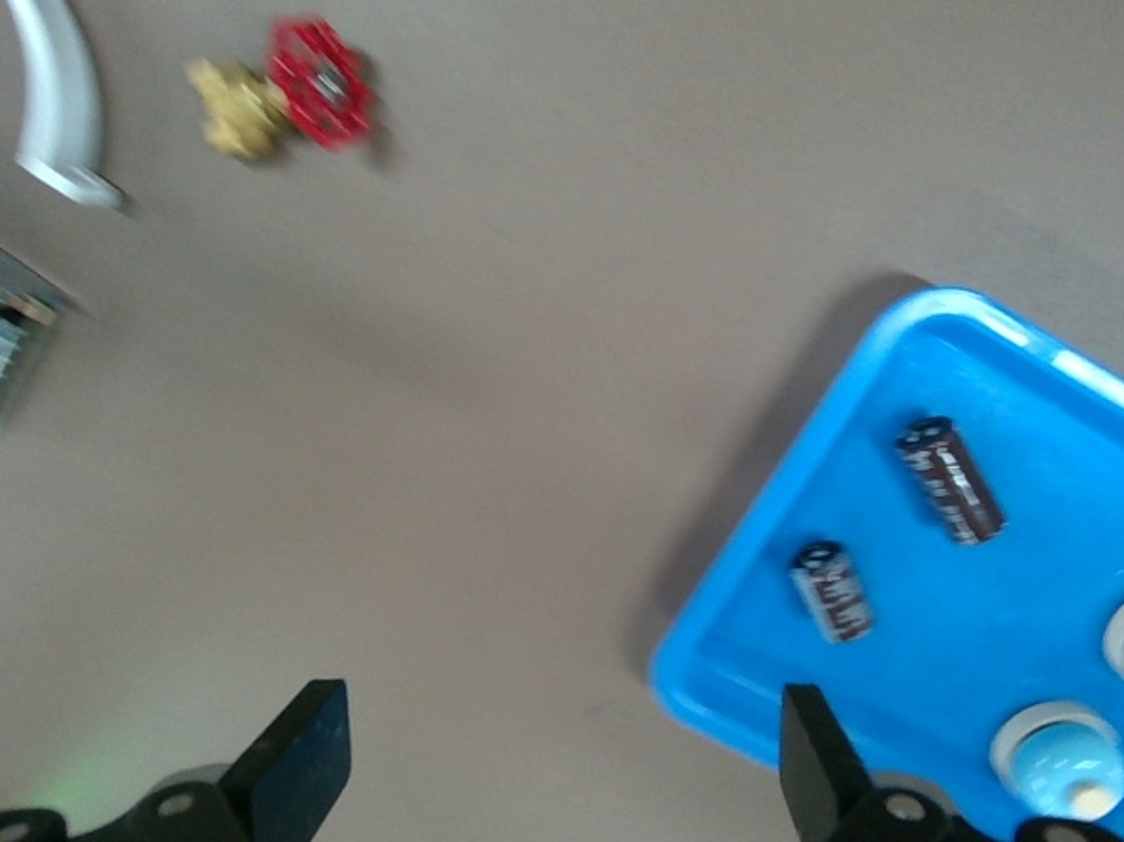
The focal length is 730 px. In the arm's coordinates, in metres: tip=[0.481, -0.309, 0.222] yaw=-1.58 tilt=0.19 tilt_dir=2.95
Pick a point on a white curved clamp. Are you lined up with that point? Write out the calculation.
White curved clamp: at (61, 134)
Spot straight below the gripper: (605, 446)
Offset right in the image ≈ -0.244 m
Offset up in the image ≈ 0.156 m
Image right, in the arm's axes = (cos(yaw), sin(yaw)) = (cos(-1.58), sin(-1.58)) = (-0.009, -1.000)
Image up, in the arm's axes = (-sin(yaw), cos(yaw)) = (1.000, -0.009)
Move = offset right × image right + offset up × image up = -0.244 × (-0.009, -1.000) + 0.156 × (1.000, -0.009) = (0.158, 0.243) m
Goal = tip + move = (0.481, -0.309) + (0.158, 0.243) = (0.639, -0.066) m
Distance to move = √(0.158² + 0.243²) = 0.290 m
Lined up (within 0.02 m)? 0.290 ≥ 0.02, so no
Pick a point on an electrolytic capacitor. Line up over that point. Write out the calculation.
Electrolytic capacitor: at (934, 452)
Spot straight below the gripper: (605, 446)
Offset right in the image ≈ 0.157 m
Offset up in the image ≈ 0.005 m
Image right, in the arm's axes = (cos(yaw), sin(yaw)) = (cos(-1.58), sin(-1.58)) = (-0.009, -1.000)
Image up, in the arm's axes = (-sin(yaw), cos(yaw)) = (1.000, -0.009)
Move = offset right × image right + offset up × image up = 0.157 × (-0.009, -1.000) + 0.005 × (1.000, -0.009) = (0.004, -0.157) m
Goal = tip + move = (0.481, -0.309) + (0.004, -0.157) = (0.485, -0.466) m
Distance to move = √(0.004² + (-0.157)²) = 0.157 m
Lined up before moving (within 0.02 m)? 0.157 ≥ 0.02, so no
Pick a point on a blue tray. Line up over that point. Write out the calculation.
Blue tray: at (988, 631)
Spot straight below the gripper: (605, 446)
Offset right in the image ≈ 0.211 m
Offset up in the image ≈ -0.108 m
Image right, in the arm's axes = (cos(yaw), sin(yaw)) = (cos(-1.58), sin(-1.58)) = (-0.009, -1.000)
Image up, in the arm's axes = (-sin(yaw), cos(yaw)) = (1.000, -0.009)
Move = offset right × image right + offset up × image up = 0.211 × (-0.009, -1.000) + (-0.108) × (1.000, -0.009) = (-0.110, -0.210) m
Goal = tip + move = (0.481, -0.309) + (-0.110, -0.210) = (0.371, -0.519) m
Distance to move = √((-0.110)² + (-0.210)²) = 0.237 m
Lined up before moving (within 0.02 m)? 0.237 ≥ 0.02, so no
